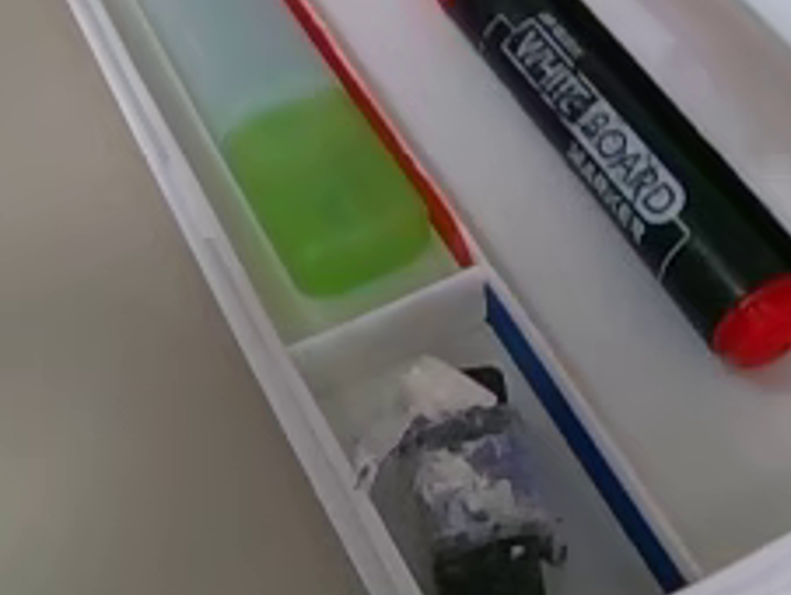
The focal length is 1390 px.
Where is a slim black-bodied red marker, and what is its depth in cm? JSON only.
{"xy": [715, 264], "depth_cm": 22.2}
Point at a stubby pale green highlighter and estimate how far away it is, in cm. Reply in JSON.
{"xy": [341, 218], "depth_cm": 23.5}
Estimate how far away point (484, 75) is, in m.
0.276
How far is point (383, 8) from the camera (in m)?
0.292
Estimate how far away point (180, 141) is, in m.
0.269
